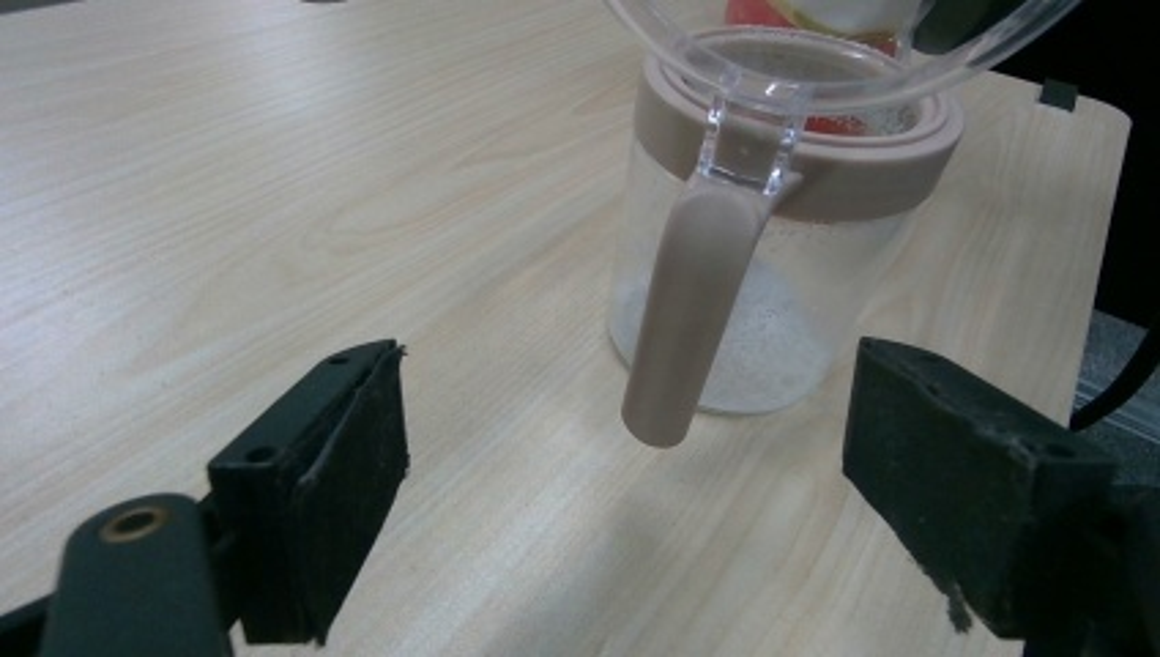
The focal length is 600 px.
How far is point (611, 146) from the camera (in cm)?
30.3
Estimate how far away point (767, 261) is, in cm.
14.4
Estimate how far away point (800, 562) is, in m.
0.16
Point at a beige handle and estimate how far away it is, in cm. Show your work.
Position in the image: (718, 214)
Edge pixels: (650, 298), (722, 325)
Span in pixels = √((722 − 650)² + (325 − 298)²) = 77 px
Actual span ≈ 1.6 cm
Distance from the camera = focal length × actual span ÷ span in pixels = 600 × 1.6 ÷ 77 = 12.5 cm
